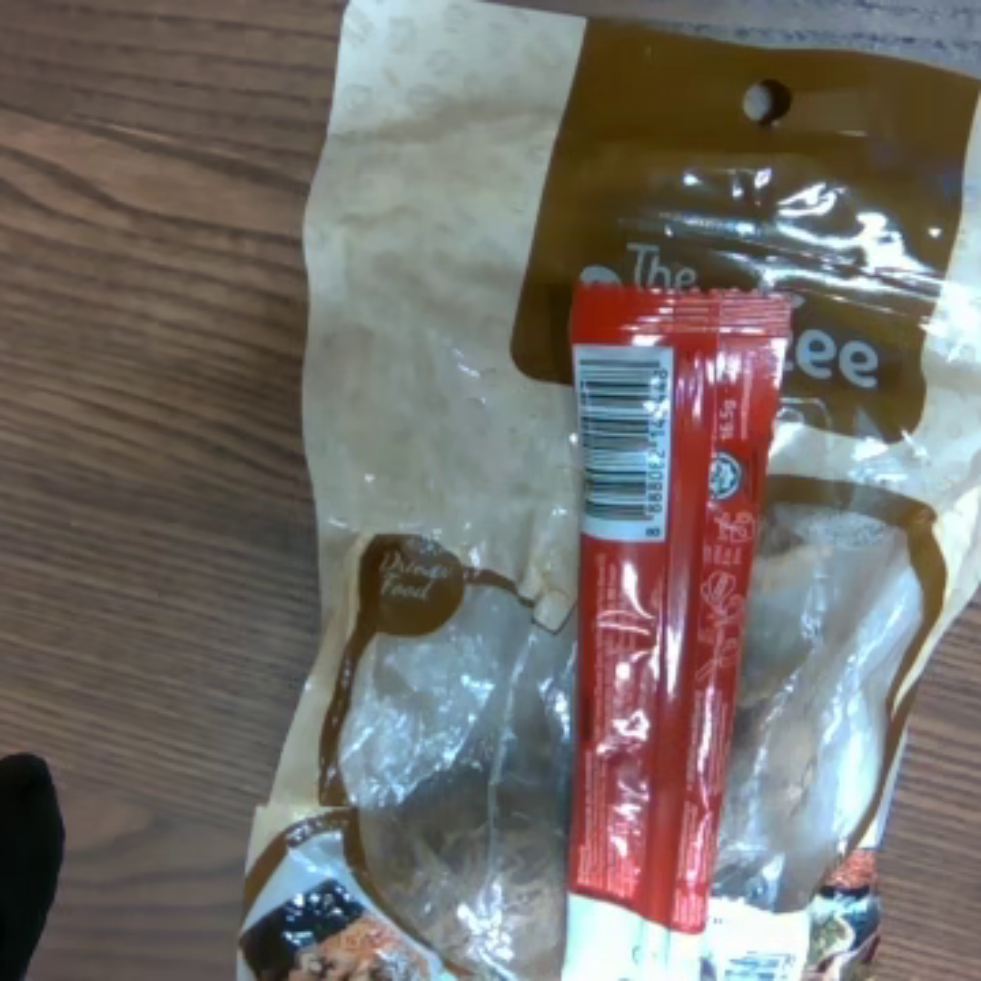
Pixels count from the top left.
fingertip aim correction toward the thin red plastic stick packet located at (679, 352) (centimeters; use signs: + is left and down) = [-2.7, -3.1]
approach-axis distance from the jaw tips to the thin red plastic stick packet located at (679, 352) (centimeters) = 6.3
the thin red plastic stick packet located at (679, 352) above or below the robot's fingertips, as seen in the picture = above
